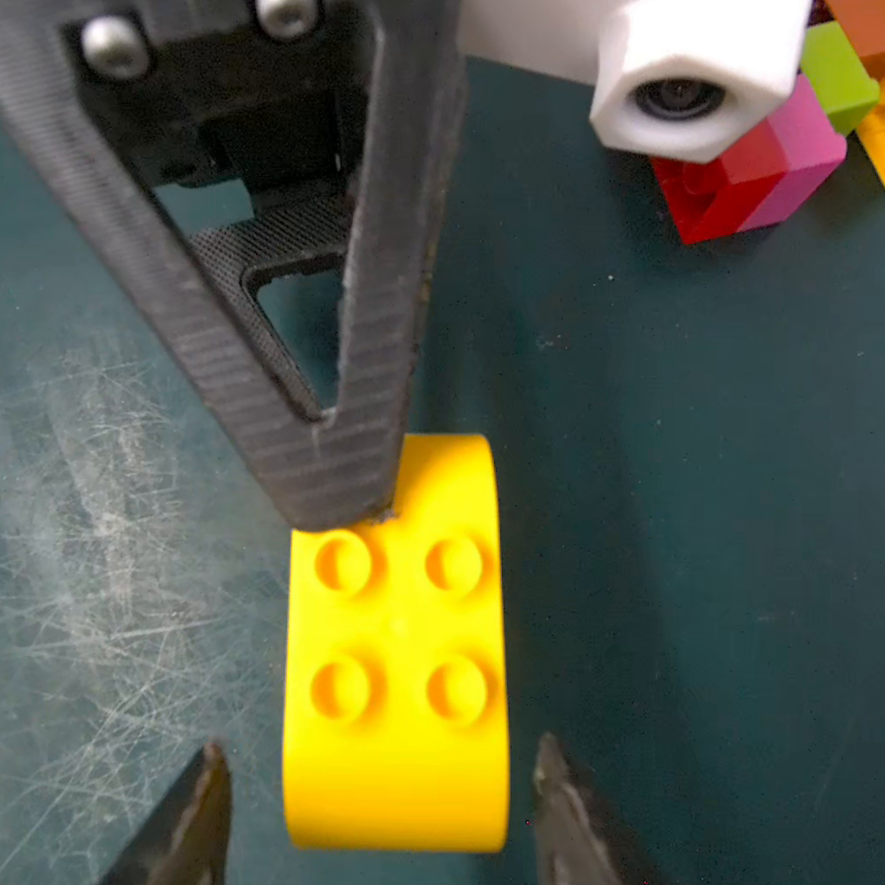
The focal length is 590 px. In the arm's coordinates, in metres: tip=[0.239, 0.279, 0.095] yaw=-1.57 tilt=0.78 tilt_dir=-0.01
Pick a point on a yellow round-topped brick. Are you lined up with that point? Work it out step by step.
Yellow round-topped brick: pixel (394, 649)
Where the gripper would land if it went straight down: (366, 783)
Error right in the image ≈ 0.004 m
Error up in the image ≈ 0.020 m
Image right, in the arm's axes = (cos(yaw), sin(yaw)) = (cos(-1.57), sin(-1.57)) = (0.001, -1.000)
Image up, in the arm's axes = (-sin(yaw), cos(yaw)) = (1.000, 0.001)
Move = error right × image right + error up × image up = 0.004 × (0.001, -1.000) + 0.020 × (1.000, 0.001) = (0.020, -0.004) m
New position = tip + move = (0.239, 0.279) + (0.020, -0.004) = (0.259, 0.275) m
Distance to move = √(0.020² + (-0.004)²) = 0.02040 m
Lined up (within 0.02 m)? 0.02040 ≥ 0.02, so no
